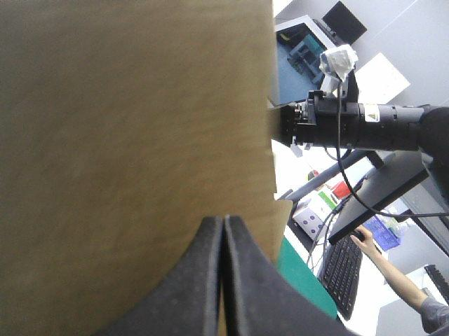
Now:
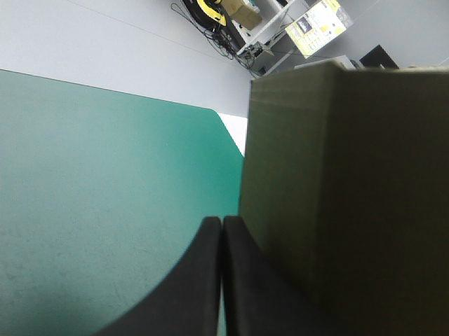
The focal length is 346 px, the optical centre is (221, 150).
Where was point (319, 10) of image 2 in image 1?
out of view
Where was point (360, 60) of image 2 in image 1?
[324, 18]
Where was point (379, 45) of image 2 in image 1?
[339, 1]
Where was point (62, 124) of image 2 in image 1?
out of view
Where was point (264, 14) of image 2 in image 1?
out of view
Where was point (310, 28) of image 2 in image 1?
out of view
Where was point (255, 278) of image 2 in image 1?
on the gripper
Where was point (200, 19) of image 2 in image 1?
out of view
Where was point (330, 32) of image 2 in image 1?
out of view
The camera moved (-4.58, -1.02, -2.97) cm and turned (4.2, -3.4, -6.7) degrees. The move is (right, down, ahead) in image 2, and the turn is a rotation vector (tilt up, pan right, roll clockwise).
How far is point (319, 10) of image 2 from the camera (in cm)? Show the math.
In image 1: out of view, so can't triangulate
Depth ~ 355.2 cm
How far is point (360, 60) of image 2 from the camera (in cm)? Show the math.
In image 1: (324, 18)
Lens distortion: small
With the camera's turn undone = (324, 18) rotated by (-4.2, 3.4, 6.7) degrees = (357, 58)
Parallax in x = 357 - 360 = -3 px, too small to triangulate
Depth ~ 347.3 cm
